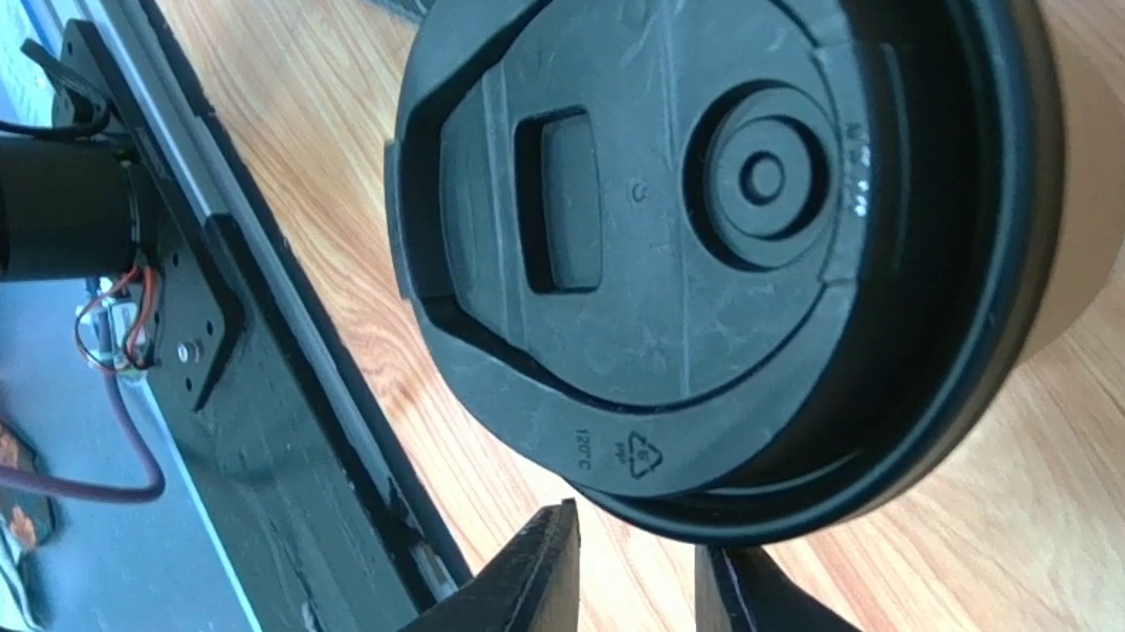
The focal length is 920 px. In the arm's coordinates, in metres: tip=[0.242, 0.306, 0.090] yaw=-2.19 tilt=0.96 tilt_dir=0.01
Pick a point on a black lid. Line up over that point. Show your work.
Black lid: pixel (726, 151)
Spot straight below the gripper: (856, 459)
Error right in the picture ≈ 0.038 m (as if seen from straight overhead; perspective puts the point's pixel left of the landing spot)
Error up in the picture ≈ 0.054 m
Picture right, in the arm's axes = (cos(yaw), sin(yaw)) = (cos(-2.19), sin(-2.19)) = (-0.580, -0.814)
Picture up, in the arm's axes = (-sin(yaw), cos(yaw)) = (0.814, -0.580)
Move = error right × picture right + error up × picture up = 0.038 × (-0.580, -0.814) + 0.054 × (0.814, -0.580) = (0.022, -0.062) m
New position = tip + move = (0.242, 0.306) + (0.022, -0.062) = (0.264, 0.244) m
Distance to move = √(0.022² + (-0.062)²) = 0.066 m
Lined up already (within 0.02 m)? 0.066 ≥ 0.02, so no
